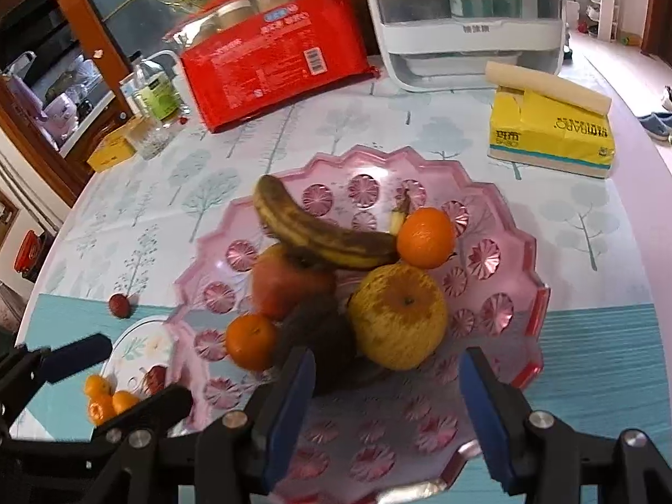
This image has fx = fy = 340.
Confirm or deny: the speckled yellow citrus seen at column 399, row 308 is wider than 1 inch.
Yes
